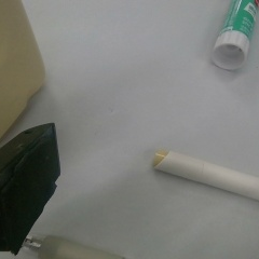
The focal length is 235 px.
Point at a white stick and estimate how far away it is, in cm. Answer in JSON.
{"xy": [226, 177], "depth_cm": 13.4}
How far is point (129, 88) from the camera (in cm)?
17.1
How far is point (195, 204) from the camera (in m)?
0.133
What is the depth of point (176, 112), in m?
0.163
